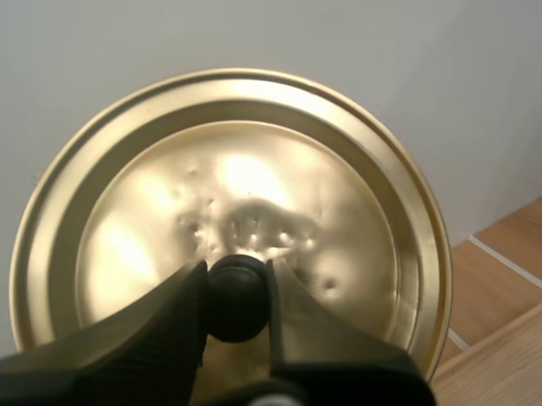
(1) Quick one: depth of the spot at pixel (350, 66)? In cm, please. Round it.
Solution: 32
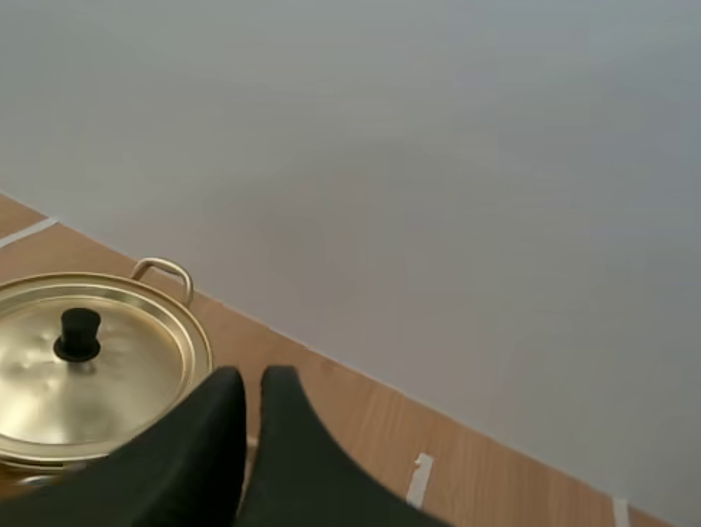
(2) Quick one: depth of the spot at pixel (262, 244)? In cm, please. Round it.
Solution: 51
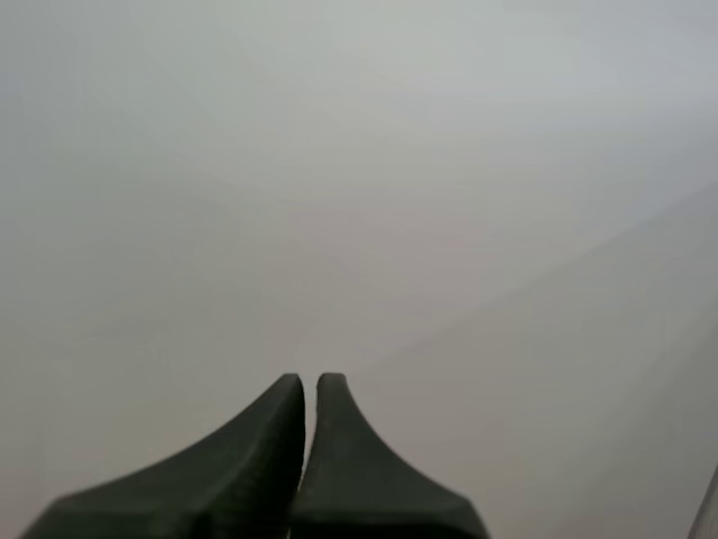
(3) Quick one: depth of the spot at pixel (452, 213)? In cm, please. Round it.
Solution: 38
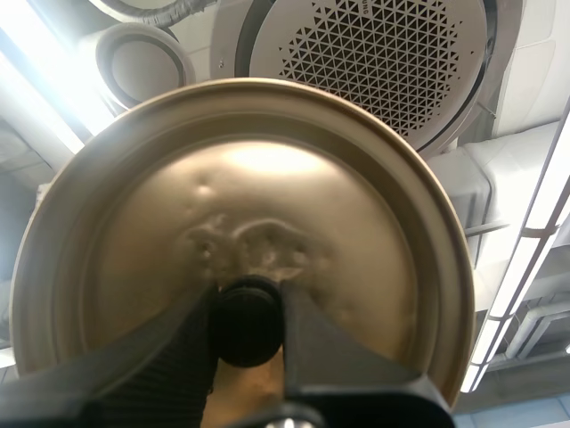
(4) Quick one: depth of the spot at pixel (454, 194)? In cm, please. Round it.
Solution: 161
